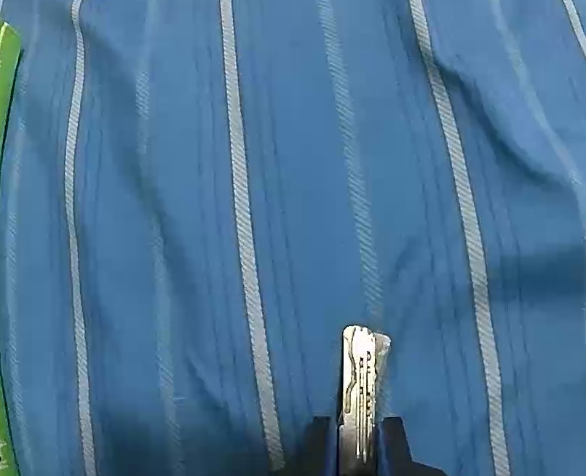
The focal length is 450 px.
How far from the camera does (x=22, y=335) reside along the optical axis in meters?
0.143

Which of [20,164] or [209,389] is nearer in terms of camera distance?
[209,389]

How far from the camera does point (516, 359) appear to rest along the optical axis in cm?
11.7

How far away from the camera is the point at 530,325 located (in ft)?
0.389

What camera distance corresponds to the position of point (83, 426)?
133 millimetres

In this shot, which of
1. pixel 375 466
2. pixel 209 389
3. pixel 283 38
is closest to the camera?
pixel 375 466

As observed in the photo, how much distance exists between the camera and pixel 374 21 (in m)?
0.149

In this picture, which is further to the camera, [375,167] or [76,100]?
[76,100]

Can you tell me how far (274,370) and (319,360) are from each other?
14 mm

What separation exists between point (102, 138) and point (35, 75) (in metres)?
0.063

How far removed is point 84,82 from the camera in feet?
0.538

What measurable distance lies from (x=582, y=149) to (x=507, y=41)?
0.049 metres

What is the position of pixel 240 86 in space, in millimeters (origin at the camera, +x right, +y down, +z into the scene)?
(-19, -53, 151)

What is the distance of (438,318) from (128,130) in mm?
125

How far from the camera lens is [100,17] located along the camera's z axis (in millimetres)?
172

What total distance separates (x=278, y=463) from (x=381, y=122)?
0.365ft

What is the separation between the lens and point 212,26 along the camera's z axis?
0.159 metres

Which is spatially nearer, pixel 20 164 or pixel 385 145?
pixel 385 145

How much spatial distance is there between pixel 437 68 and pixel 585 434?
132 millimetres

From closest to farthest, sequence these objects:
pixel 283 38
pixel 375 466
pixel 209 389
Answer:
pixel 375 466 < pixel 209 389 < pixel 283 38

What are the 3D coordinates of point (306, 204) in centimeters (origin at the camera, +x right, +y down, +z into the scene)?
(0.4, -1.0, 13.8)

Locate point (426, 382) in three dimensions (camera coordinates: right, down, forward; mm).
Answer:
(38, 41, 120)

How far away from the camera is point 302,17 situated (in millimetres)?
154
